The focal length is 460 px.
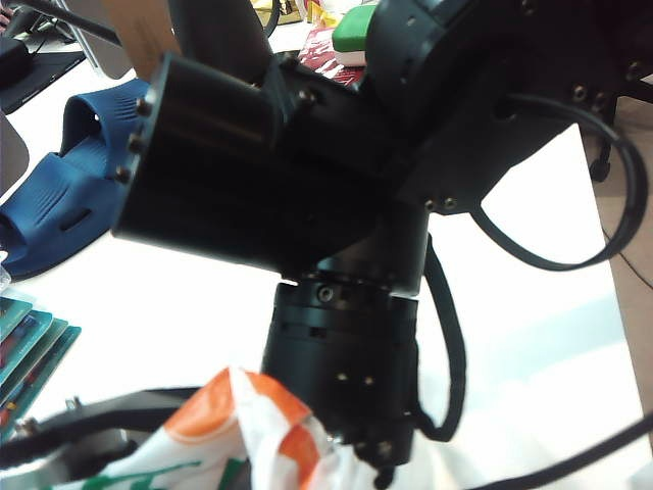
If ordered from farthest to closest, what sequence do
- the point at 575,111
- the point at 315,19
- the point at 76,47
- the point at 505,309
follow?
1. the point at 76,47
2. the point at 315,19
3. the point at 505,309
4. the point at 575,111

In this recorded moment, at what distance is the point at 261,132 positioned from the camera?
13.7 centimetres

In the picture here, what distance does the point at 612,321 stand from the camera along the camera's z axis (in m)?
0.348

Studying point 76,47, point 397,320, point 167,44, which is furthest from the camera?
point 76,47

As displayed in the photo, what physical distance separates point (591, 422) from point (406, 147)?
256mm

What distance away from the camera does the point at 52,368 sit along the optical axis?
0.417 metres

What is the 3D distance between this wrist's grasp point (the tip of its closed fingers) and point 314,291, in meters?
0.070

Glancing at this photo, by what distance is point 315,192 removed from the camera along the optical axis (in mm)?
145

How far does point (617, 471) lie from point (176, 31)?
0.737 meters

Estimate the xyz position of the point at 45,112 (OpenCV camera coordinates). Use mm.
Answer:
(-503, -232, 807)

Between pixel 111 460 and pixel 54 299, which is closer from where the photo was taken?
pixel 111 460

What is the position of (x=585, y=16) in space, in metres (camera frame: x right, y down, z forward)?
(0.066, -0.061, 0.123)

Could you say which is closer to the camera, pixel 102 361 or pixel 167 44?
pixel 102 361

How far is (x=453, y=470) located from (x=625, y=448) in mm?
107

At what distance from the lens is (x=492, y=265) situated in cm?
40.4

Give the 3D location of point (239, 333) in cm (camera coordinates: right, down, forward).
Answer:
(-8.4, 7.6, 40.5)

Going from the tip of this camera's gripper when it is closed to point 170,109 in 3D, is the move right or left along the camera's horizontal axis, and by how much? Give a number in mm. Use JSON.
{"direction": "left", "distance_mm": 35}

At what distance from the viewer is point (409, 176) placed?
15.4cm

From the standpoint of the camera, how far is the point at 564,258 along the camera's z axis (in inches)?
15.55

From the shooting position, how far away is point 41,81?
35.38 inches

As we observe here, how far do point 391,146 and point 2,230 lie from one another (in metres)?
0.526

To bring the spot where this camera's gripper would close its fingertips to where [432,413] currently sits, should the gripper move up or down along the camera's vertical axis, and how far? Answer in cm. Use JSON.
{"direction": "down", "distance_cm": 7.9}

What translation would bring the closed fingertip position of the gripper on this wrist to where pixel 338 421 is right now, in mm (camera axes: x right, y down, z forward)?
(10, 18, 53)

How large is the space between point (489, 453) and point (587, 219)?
0.234 meters

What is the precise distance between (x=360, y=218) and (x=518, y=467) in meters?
0.229

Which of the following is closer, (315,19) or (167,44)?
(167,44)

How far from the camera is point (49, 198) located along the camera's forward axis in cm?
50.7
